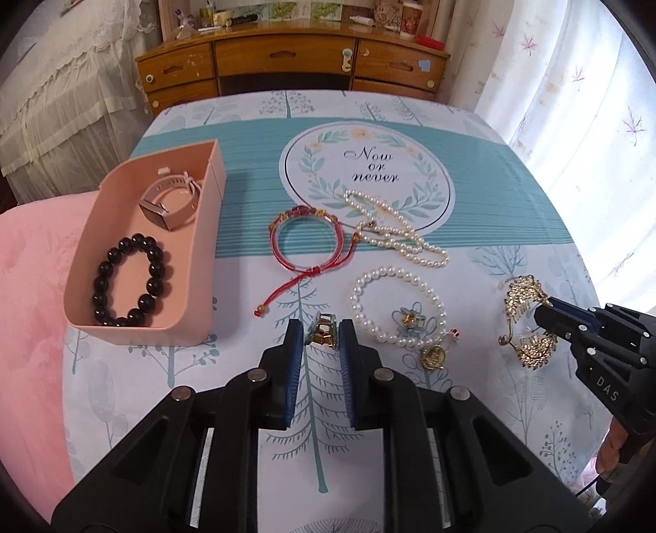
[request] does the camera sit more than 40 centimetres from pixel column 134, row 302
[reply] nope
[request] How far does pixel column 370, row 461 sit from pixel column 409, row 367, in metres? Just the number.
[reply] 0.074
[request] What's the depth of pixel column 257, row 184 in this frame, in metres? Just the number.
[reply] 0.246
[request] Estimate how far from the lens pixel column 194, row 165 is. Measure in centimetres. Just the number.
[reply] 22.3
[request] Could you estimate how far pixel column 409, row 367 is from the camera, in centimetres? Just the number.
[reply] 16.2
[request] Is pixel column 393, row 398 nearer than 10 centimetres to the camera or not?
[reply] yep
